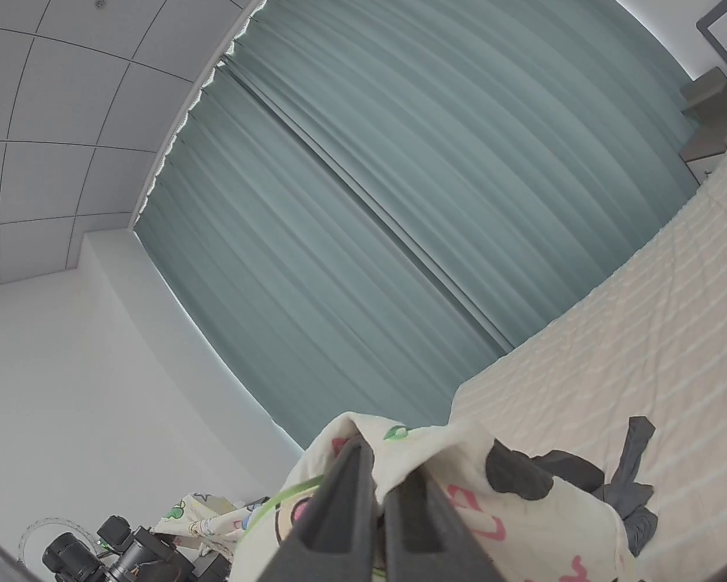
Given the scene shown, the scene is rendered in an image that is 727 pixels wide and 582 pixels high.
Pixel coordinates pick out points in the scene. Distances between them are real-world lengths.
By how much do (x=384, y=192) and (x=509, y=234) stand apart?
25.91 inches

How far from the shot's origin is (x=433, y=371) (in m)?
1.64

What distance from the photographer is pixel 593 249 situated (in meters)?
1.21

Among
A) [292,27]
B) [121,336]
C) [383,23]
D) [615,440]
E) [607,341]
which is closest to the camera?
[615,440]

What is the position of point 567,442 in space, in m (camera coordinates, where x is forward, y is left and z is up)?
(0.599, -0.490, -0.372)

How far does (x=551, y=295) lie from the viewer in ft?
4.38

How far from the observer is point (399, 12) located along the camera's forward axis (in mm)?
1223

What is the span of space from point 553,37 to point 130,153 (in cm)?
273.0

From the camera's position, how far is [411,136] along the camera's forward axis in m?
1.38

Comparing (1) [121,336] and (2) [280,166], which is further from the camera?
(1) [121,336]

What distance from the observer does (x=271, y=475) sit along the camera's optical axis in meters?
1.81

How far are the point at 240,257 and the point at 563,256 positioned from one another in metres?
1.88

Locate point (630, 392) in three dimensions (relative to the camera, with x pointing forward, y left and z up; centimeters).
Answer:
(53.9, -62.2, -24.4)

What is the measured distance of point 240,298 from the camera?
1.98 metres

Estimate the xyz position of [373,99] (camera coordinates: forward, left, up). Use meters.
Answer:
(1.394, -0.047, 0.991)

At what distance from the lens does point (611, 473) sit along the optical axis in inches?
16.97

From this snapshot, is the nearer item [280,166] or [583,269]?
[583,269]

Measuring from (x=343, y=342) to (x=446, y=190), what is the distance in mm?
1033

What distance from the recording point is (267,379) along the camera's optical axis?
205.9 cm

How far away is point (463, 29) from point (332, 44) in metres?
0.72

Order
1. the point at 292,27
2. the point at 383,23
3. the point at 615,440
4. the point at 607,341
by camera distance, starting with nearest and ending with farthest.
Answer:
1. the point at 615,440
2. the point at 607,341
3. the point at 383,23
4. the point at 292,27

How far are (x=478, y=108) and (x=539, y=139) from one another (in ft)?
1.06

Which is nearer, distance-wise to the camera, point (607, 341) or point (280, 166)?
point (607, 341)
